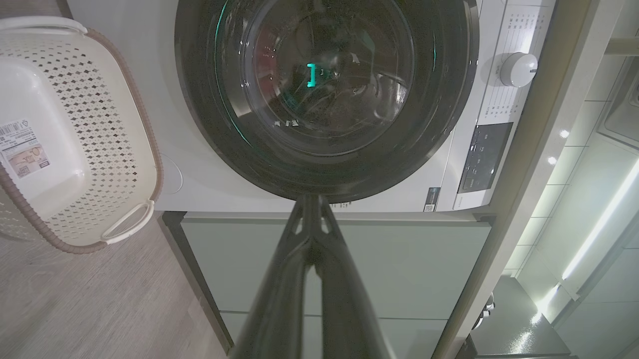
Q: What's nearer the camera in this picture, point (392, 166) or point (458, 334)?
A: That would be point (392, 166).
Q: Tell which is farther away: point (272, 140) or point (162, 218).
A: Point (162, 218).
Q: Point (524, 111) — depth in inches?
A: The depth is 17.7 inches.
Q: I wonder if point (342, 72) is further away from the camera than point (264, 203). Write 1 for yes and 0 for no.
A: 0
